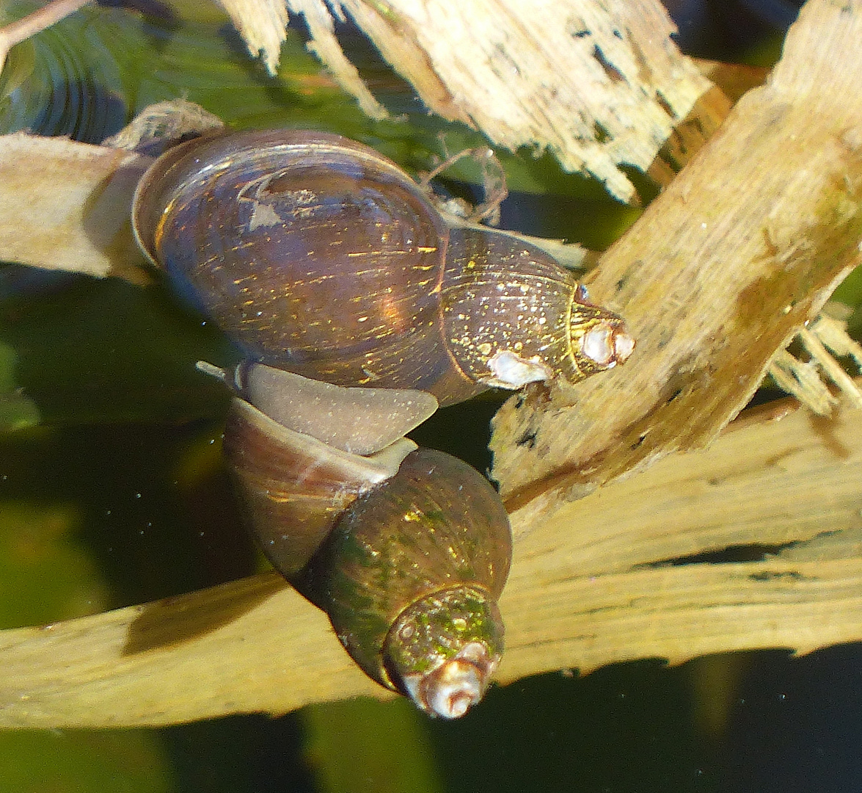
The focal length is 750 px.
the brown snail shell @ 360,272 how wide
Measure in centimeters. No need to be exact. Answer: Close to 2 cm.
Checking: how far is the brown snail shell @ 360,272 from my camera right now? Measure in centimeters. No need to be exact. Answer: It's 6 cm away.
